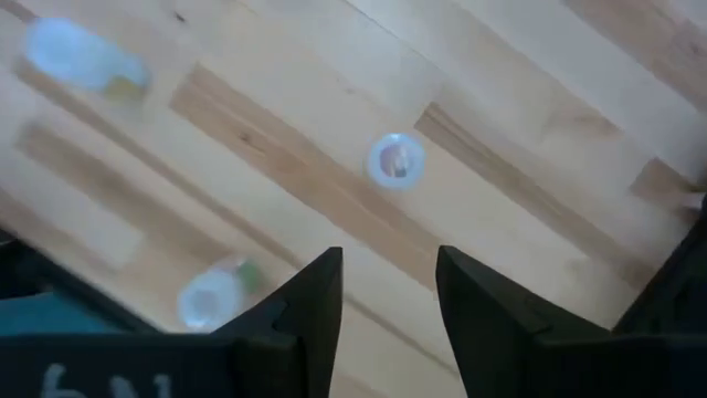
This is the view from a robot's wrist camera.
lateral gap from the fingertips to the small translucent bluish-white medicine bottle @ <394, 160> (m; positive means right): 0.017
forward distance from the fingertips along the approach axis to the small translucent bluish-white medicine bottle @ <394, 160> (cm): 16.2
